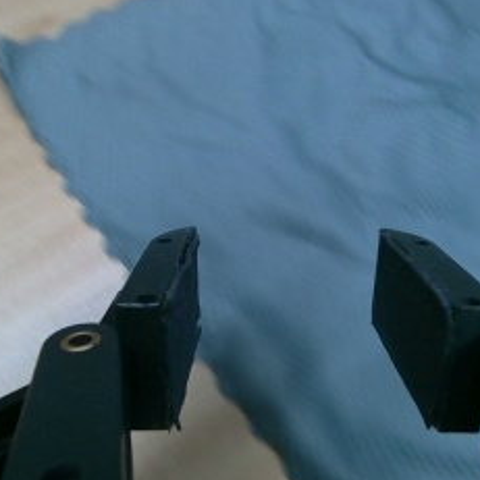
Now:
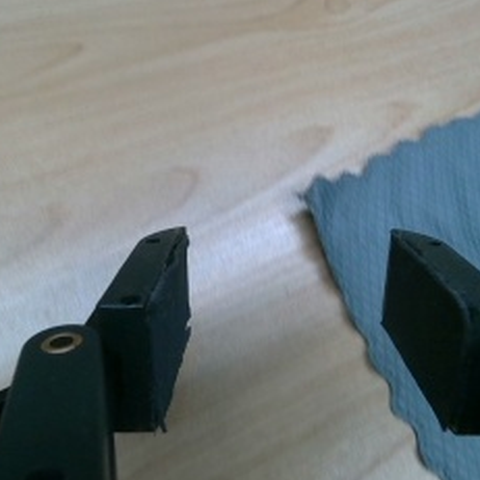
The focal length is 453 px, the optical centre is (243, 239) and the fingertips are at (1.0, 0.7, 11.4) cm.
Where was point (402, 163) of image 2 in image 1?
[98, 33]
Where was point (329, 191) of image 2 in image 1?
[20, 53]
